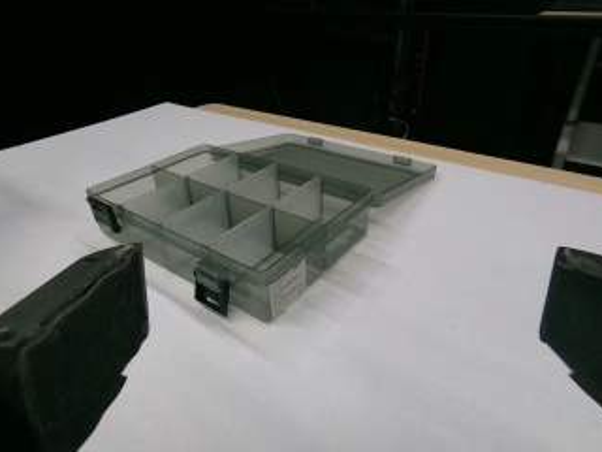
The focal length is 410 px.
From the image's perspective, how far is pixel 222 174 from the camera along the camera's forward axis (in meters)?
0.382

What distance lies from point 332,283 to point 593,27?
3.555ft

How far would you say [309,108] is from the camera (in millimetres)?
1633

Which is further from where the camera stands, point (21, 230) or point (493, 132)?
point (493, 132)

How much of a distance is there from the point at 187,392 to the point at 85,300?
0.546ft

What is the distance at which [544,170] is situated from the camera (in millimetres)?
456

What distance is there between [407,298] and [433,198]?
14.6 centimetres

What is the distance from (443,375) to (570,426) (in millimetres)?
59

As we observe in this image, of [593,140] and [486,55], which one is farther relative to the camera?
[593,140]

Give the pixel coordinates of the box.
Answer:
(228, 221)

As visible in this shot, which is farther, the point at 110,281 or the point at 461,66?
the point at 461,66

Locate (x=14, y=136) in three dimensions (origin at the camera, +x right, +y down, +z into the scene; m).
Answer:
(-0.614, -0.191, 0.871)

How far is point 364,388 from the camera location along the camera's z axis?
8.29 inches

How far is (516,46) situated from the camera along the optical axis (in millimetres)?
1281

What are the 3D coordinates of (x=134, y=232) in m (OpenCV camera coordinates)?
(-0.125, 0.005, 0.306)

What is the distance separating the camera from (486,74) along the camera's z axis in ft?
4.532

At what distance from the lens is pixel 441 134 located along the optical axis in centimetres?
163.3

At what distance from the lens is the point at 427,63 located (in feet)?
5.597
